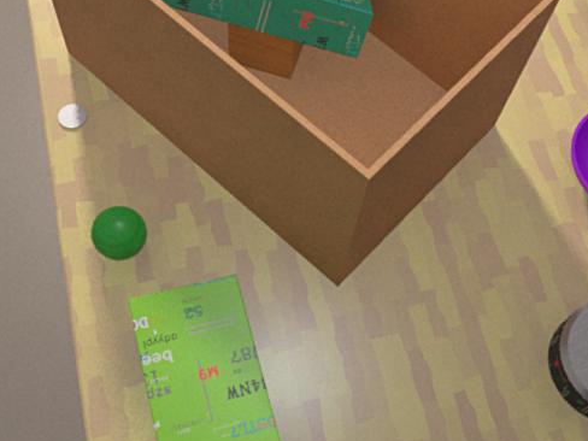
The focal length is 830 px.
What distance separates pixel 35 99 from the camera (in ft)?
5.425

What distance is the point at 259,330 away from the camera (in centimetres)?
59.9

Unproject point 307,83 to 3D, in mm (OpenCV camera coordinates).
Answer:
(12, -114, 690)

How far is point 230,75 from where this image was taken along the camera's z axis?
50.0 cm

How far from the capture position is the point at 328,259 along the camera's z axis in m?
0.592

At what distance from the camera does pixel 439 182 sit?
0.659 m

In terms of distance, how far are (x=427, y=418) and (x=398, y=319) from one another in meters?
0.075

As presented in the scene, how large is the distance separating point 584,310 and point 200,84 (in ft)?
1.022

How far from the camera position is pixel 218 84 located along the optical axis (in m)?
0.522

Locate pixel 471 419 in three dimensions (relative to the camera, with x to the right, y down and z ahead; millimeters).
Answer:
(126, 141, 579)

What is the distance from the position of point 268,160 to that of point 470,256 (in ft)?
0.617

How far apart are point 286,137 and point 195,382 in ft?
0.529

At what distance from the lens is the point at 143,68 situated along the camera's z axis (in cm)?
59.4

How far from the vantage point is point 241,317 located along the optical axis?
0.534 m

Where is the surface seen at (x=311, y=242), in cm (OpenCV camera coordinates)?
(1.3, 1.6, 59.3)

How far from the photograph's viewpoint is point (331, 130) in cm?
67.2
